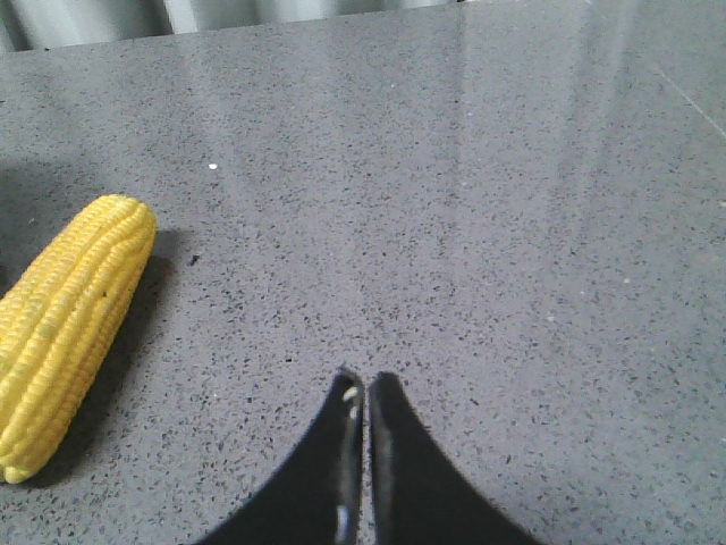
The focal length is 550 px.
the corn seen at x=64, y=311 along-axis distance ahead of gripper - 124 mm
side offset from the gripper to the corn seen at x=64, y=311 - Left 131 mm
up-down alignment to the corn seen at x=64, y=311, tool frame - Down 35 mm
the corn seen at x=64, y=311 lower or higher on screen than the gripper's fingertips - Higher
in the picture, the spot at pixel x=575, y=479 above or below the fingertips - Below
